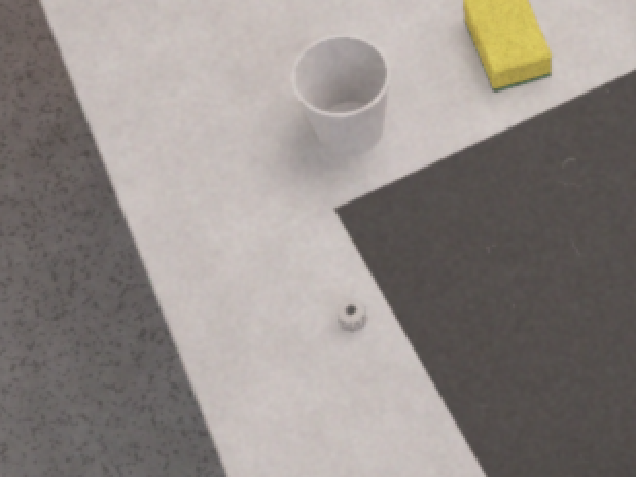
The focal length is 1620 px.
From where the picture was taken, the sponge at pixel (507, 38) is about 1.50 m away.
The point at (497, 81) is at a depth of 1.49 m.
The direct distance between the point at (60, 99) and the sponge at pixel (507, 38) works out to 1.17 m.
